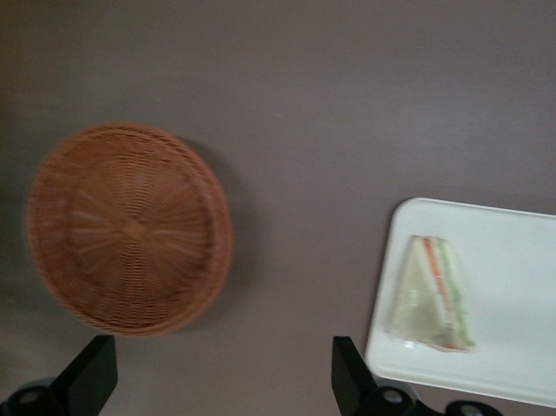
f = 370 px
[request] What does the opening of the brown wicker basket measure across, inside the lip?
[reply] 10.8 inches
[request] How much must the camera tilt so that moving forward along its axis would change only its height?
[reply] 8°
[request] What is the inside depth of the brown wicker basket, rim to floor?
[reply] 1.8 inches
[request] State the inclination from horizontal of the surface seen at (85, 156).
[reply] 53°
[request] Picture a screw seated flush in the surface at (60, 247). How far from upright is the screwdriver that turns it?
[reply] 51°
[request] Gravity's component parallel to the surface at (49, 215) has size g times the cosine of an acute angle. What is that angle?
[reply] 37°
